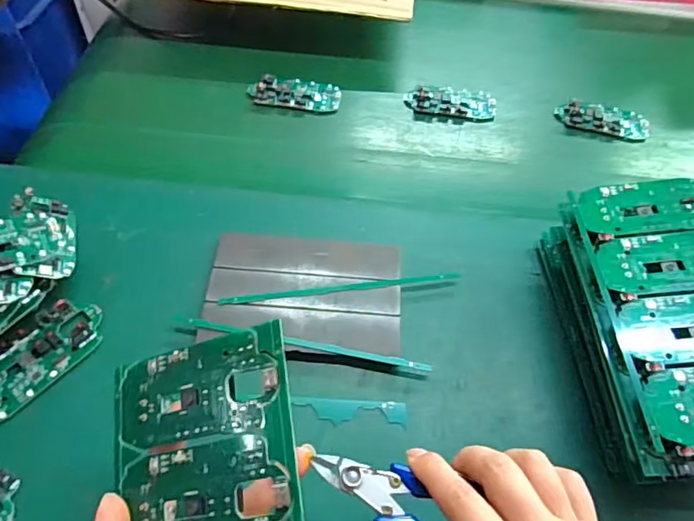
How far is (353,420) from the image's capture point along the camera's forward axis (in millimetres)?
369

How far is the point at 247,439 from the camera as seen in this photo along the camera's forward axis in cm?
24.6

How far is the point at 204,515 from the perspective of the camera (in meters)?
0.25

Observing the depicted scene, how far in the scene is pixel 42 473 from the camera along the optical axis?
0.34 metres

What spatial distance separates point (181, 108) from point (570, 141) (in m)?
0.41

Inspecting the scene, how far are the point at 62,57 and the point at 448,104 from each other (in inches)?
23.90

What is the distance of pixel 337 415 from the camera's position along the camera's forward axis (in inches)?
14.54

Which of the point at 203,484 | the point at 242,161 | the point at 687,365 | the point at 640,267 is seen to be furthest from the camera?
the point at 242,161

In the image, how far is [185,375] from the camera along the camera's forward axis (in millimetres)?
274

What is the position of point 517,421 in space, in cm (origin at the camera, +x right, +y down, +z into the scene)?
(12.0, 11.1, 37.5)

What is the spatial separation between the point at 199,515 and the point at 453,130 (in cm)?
42.7

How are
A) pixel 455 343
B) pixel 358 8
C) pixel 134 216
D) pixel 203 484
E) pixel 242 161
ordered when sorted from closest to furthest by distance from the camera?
1. pixel 203 484
2. pixel 455 343
3. pixel 134 216
4. pixel 242 161
5. pixel 358 8

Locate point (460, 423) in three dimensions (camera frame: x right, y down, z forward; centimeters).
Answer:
(8.0, 11.2, 37.4)

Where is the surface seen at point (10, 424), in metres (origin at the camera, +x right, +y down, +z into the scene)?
(-0.219, 0.106, 0.353)

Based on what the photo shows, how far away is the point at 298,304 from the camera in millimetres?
402

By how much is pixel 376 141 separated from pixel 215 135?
0.537 feet

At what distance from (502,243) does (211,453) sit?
30.7cm

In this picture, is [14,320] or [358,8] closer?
[14,320]

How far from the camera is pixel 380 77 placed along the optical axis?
58.4 centimetres

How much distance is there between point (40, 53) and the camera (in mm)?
742

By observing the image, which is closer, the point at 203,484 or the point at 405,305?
the point at 203,484

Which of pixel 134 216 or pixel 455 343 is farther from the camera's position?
pixel 134 216

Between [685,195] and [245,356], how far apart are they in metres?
0.34
